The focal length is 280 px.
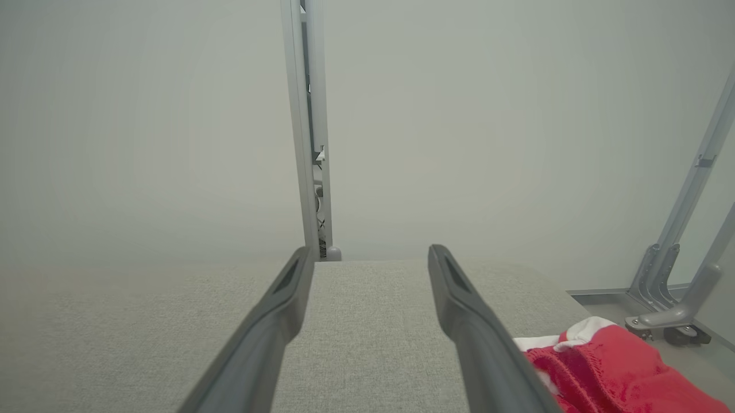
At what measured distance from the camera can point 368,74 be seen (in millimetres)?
593

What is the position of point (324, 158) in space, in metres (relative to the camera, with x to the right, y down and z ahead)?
(-0.099, -0.170, 0.661)

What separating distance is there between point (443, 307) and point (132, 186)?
0.801 meters

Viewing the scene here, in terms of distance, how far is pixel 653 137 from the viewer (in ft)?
2.189

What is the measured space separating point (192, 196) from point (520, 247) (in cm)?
85.2

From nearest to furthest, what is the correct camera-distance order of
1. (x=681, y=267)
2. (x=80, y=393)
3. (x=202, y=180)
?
1. (x=80, y=393)
2. (x=202, y=180)
3. (x=681, y=267)

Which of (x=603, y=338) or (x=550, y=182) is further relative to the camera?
(x=550, y=182)

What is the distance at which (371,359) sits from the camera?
262mm

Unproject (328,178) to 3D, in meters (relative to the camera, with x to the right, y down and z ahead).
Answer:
(-0.093, -0.126, 0.682)

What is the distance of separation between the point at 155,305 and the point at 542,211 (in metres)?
0.828

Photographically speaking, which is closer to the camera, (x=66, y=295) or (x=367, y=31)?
(x=66, y=295)

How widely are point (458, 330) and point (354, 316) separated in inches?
9.95

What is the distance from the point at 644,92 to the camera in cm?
62.5

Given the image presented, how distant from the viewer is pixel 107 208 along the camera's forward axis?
0.656 meters

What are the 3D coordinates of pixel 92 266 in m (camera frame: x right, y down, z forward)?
(-0.712, 0.093, 0.715)

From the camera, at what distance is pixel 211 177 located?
0.649 metres

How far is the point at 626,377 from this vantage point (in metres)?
0.218

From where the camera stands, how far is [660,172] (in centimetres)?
70.3

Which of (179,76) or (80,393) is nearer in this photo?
(80,393)

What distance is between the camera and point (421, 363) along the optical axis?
0.260 metres

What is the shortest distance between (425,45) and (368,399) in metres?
0.634

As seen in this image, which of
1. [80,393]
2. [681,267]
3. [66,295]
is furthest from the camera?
[681,267]

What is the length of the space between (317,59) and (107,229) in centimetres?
64.6
